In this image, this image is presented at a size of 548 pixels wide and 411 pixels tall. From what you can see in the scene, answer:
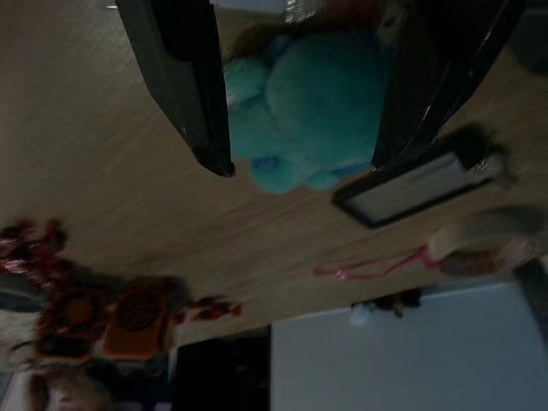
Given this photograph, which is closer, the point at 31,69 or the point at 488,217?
the point at 31,69

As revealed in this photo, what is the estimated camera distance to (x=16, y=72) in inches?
7.07

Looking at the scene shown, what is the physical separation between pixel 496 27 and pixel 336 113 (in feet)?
0.293

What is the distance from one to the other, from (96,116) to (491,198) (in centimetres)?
29.2

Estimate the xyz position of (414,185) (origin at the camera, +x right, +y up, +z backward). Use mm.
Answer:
(103, 19, -254)

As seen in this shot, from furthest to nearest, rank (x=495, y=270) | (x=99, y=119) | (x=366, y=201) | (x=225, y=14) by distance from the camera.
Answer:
1. (x=495, y=270)
2. (x=366, y=201)
3. (x=99, y=119)
4. (x=225, y=14)

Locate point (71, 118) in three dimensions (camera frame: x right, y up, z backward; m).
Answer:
(-0.124, 0.056, -0.205)

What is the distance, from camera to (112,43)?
0.166 m

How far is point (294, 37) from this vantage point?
15.9 cm

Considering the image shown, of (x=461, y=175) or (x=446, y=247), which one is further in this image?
(x=446, y=247)

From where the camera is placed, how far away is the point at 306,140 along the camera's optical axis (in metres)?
0.156

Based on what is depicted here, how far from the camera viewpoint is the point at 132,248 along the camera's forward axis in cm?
34.1

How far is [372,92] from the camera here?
0.146 meters

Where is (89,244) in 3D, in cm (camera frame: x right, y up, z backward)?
(-18.4, -3.3, -33.4)

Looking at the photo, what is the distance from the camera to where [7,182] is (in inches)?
10.11

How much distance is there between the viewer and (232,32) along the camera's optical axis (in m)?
0.159

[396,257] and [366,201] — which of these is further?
[396,257]

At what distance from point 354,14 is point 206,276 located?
31.8 centimetres

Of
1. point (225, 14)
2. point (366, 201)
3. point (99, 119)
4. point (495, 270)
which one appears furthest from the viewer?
point (495, 270)

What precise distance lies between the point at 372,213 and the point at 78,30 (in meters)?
0.232

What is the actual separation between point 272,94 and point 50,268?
334 millimetres

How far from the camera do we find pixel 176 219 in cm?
29.8

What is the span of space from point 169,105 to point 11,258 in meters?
0.355
